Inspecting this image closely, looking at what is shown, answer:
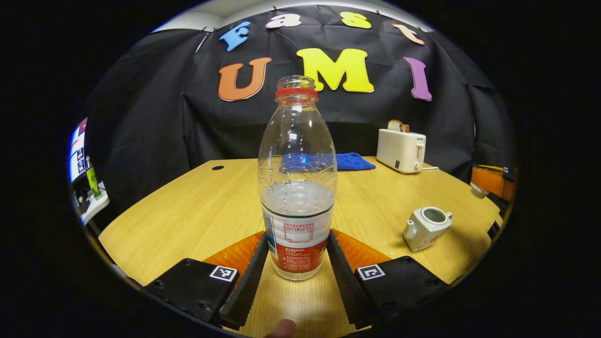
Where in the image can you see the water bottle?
(297, 178)

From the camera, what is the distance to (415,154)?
1.246 ft

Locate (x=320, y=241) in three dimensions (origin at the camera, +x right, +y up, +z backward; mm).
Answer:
(17, -65, -112)

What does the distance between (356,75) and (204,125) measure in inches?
30.06

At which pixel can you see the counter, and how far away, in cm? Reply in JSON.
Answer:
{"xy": [188, 216], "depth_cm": 23.8}

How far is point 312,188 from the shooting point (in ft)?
0.317

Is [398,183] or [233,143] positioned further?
[233,143]

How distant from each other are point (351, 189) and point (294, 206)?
280 mm

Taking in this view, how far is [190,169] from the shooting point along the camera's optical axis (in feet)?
2.238

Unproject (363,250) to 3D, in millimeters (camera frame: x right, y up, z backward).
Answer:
(51, -71, -97)

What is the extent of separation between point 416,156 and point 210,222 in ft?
1.952

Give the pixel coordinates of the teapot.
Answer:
(427, 227)

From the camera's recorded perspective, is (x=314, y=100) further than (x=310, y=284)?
No

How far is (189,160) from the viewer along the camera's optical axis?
662 millimetres

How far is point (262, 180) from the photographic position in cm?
10.2

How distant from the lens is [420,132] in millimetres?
559

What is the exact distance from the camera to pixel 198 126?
0.615 m

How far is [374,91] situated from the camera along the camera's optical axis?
1.655 ft

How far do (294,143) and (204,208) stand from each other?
29.3 cm
